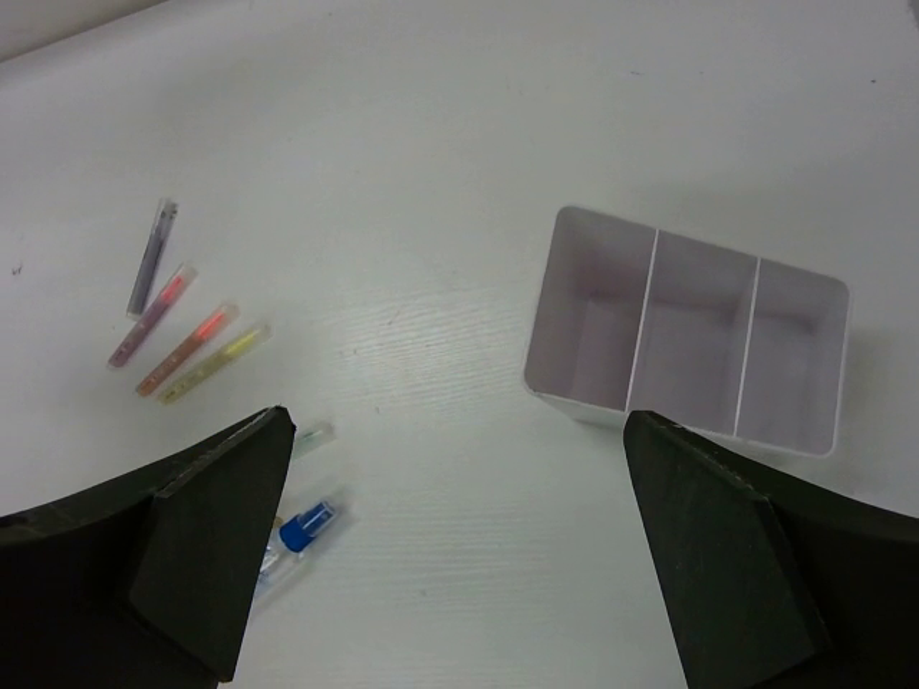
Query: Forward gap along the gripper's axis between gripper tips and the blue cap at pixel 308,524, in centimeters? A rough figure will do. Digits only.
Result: 8
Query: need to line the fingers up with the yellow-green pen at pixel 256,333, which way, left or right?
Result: left
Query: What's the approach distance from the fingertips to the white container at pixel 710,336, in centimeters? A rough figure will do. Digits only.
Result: 16
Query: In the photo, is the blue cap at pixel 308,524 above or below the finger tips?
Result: below
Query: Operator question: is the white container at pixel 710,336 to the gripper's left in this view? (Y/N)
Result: N
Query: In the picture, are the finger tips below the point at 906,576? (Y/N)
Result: N
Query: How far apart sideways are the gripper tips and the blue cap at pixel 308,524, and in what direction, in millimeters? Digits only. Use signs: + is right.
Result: -104
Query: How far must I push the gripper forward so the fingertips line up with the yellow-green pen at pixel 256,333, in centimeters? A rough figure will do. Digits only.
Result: 23
